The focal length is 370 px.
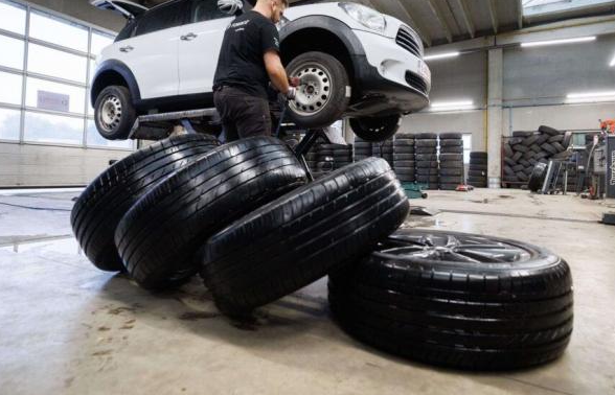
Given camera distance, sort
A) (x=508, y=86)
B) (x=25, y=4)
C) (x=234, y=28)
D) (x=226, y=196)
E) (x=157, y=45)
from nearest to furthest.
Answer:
(x=226, y=196) < (x=234, y=28) < (x=157, y=45) < (x=25, y=4) < (x=508, y=86)

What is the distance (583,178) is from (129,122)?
1086 centimetres

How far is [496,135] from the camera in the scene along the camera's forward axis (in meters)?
14.3

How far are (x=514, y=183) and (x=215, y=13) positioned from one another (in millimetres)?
12652

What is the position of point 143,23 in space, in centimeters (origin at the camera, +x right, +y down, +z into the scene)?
(-191, -203, 434)

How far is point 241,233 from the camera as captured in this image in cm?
116

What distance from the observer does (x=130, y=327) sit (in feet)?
4.11

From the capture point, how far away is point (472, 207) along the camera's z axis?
530cm

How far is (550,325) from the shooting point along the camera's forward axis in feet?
3.42

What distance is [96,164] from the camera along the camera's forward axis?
9.31 metres

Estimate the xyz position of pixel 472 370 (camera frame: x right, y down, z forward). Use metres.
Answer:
(0.45, 0.47, 1.01)

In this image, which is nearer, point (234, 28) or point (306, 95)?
point (234, 28)

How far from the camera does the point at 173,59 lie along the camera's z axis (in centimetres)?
389

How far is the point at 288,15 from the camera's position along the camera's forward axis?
324cm

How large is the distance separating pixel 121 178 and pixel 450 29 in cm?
1549

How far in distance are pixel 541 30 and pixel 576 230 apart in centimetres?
1364

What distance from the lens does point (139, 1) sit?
939 cm

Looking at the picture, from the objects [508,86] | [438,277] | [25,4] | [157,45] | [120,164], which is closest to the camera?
[438,277]

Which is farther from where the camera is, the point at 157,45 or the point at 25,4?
the point at 25,4

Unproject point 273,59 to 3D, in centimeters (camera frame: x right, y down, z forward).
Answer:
(-19, -78, 210)

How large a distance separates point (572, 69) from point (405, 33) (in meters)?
14.0

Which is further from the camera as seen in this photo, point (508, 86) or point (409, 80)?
point (508, 86)

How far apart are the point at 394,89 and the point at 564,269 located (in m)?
2.20
